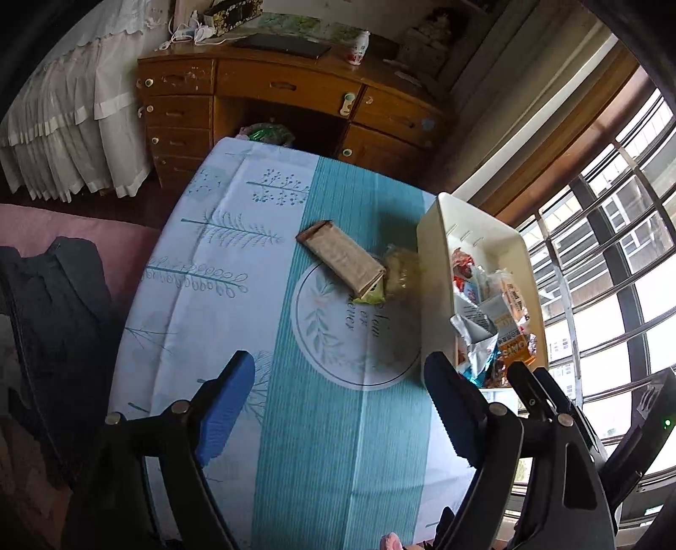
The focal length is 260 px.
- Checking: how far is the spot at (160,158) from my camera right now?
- Relative to the camera, the spot at (160,158) sits at a depth of 87.5 centimetres.
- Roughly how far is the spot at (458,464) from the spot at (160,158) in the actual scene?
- The distance separating the spot at (458,464) and the spot at (160,158) is roughly 143.4 centimetres.
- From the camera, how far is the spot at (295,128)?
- The depth at the spot at (295,128) is 112.6 centimetres.
